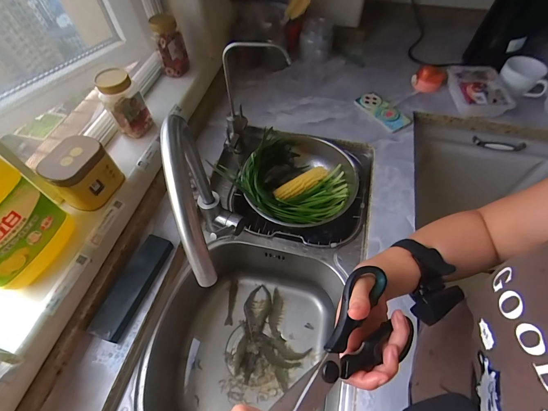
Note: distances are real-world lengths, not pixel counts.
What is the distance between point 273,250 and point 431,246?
1.167 feet

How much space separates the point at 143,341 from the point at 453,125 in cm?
97.3

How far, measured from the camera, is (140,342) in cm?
54.2

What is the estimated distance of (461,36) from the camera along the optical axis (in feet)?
3.357

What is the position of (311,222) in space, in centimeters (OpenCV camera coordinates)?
(8.3, 3.9, 65.3)

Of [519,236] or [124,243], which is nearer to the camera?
[519,236]

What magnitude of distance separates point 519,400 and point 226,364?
57.4cm

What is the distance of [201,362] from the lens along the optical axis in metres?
0.677

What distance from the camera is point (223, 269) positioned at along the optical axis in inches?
30.20

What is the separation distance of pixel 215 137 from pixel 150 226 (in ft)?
1.060

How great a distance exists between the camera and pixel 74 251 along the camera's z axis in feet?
1.726

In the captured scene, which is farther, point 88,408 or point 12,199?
point 88,408

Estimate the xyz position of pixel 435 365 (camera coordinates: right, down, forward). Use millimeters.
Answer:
(215, 214, 386)

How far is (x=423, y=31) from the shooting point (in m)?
1.031

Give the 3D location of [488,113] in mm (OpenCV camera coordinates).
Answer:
(594, -254, 800)

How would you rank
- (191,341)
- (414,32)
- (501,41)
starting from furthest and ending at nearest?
(414,32), (501,41), (191,341)

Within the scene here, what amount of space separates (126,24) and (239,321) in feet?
2.699

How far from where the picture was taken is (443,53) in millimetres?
1046

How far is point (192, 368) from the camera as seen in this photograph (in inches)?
26.25

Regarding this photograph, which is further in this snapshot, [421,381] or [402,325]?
[421,381]

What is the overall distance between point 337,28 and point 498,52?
0.538 m

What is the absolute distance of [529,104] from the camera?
2.721 ft

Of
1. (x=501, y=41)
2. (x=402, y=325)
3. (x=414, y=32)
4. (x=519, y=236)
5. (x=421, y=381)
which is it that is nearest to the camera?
(x=402, y=325)
